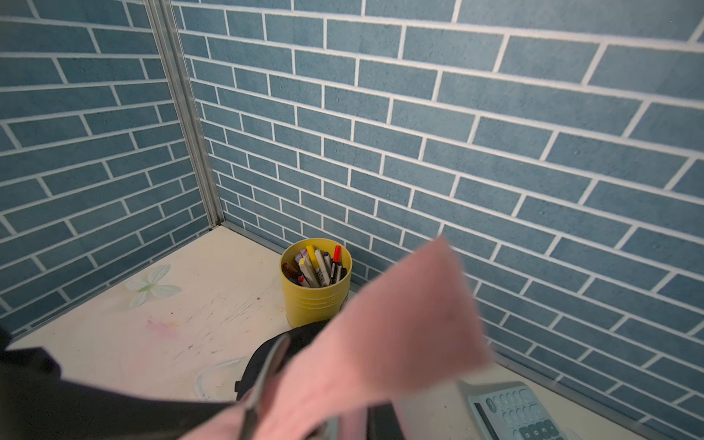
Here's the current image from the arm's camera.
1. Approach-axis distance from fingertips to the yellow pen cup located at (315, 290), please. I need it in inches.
Approx. 8.8 inches.
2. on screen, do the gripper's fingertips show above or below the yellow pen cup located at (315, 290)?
Below.
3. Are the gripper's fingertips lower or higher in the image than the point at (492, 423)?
Higher.
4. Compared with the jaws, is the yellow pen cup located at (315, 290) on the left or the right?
Left.
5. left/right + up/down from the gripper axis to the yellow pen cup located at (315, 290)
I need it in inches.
2.4 inches to the left; 5.9 inches down.
